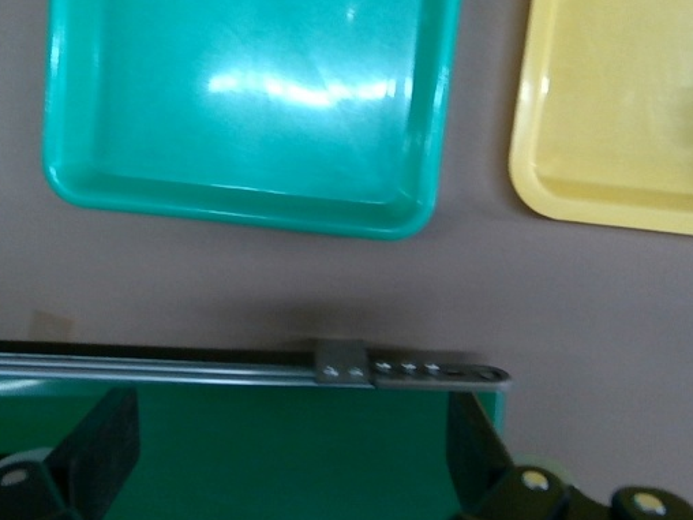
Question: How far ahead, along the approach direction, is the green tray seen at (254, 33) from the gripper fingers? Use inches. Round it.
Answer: ~8 inches.

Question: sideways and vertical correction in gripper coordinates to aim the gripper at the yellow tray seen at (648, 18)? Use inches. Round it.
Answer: 9 inches right, then 6 inches up.

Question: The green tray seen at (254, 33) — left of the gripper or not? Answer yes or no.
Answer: Yes.

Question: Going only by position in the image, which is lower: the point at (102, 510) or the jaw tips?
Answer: The point at (102, 510).

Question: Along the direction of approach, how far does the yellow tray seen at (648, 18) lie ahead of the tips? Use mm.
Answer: ~195 millimetres.

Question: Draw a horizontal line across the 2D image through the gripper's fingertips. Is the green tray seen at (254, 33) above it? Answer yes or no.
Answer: Yes.

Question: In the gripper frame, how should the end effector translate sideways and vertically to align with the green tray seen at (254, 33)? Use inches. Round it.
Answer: 2 inches left, then 6 inches up.

